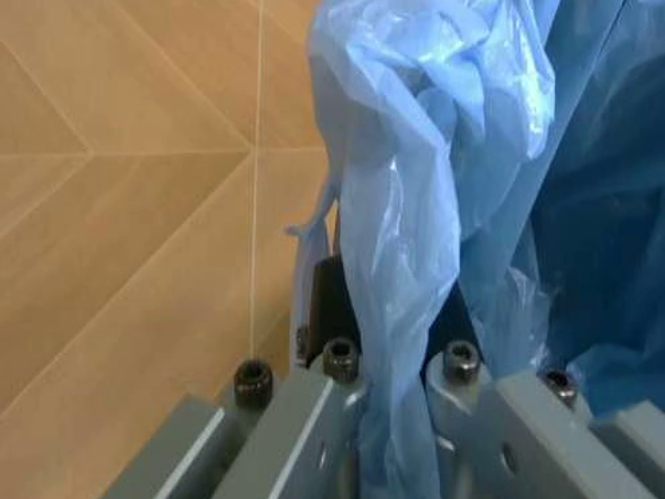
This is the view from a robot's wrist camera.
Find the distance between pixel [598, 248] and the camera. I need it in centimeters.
22.2 centimeters.
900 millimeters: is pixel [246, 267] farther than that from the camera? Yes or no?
No.
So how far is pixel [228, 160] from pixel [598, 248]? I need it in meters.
0.433 meters.
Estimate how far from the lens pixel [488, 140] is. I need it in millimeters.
106 millimeters.
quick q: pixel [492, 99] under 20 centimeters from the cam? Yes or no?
Yes.
